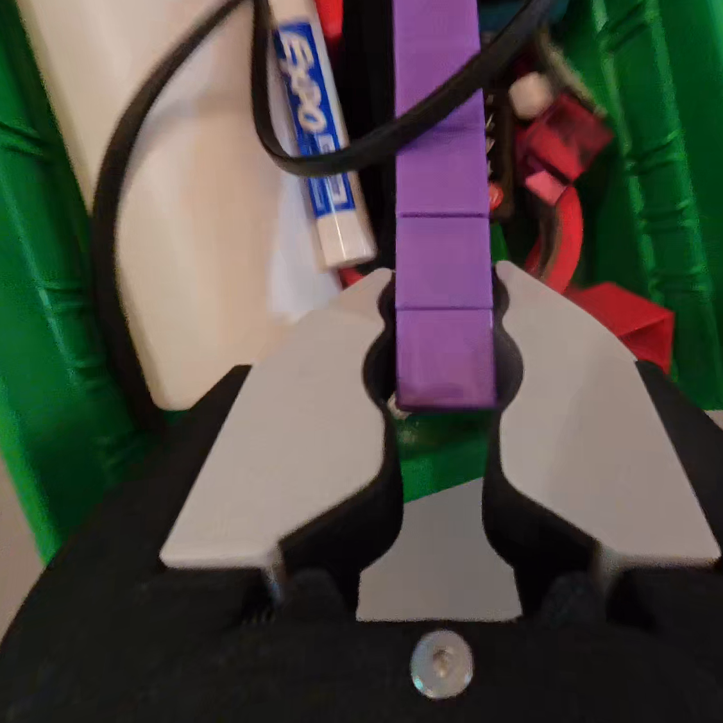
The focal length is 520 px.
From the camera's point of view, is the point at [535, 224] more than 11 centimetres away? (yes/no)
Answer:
yes
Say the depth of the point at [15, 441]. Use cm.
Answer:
14
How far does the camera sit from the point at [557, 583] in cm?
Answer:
6
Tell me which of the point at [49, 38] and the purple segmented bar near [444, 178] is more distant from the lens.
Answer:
point at [49, 38]
